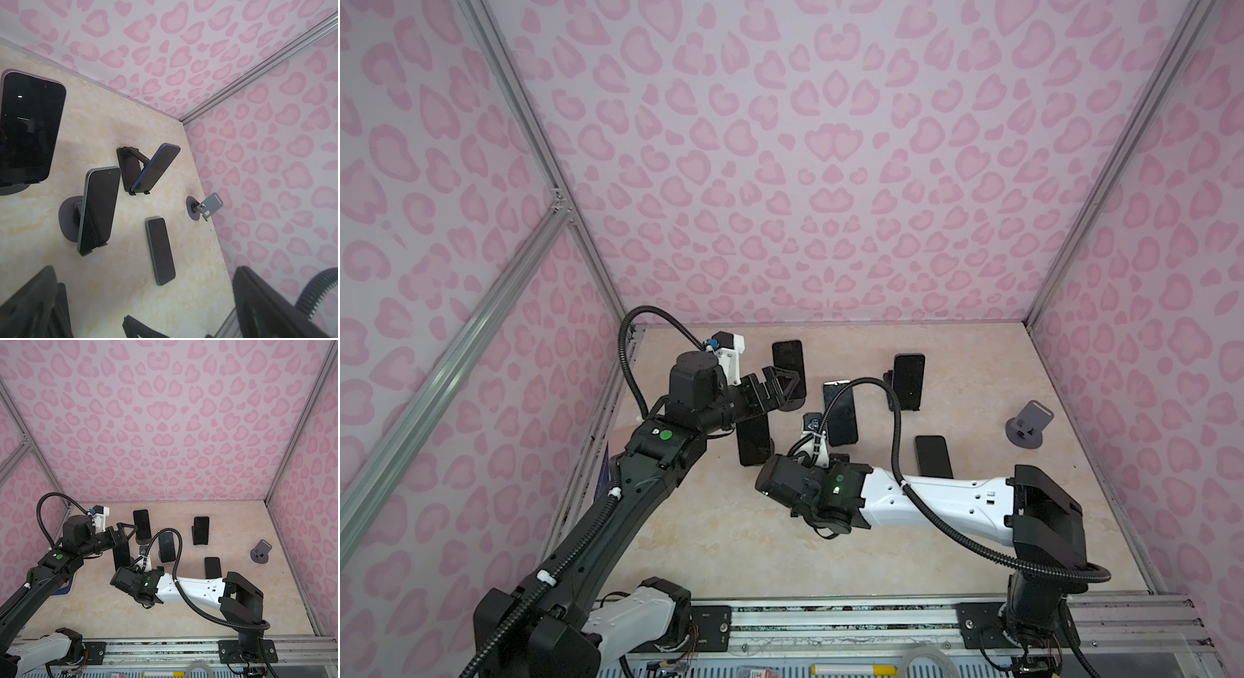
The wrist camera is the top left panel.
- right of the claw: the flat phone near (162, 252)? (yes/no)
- Yes.
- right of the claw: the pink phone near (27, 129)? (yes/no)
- No.
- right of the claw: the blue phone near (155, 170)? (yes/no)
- Yes.
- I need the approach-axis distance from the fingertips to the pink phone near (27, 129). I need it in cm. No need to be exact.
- 18 centimeters.
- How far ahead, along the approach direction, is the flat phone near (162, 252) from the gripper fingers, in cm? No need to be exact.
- 28 centimeters.
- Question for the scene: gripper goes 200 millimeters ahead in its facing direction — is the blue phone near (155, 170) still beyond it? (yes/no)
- Yes.
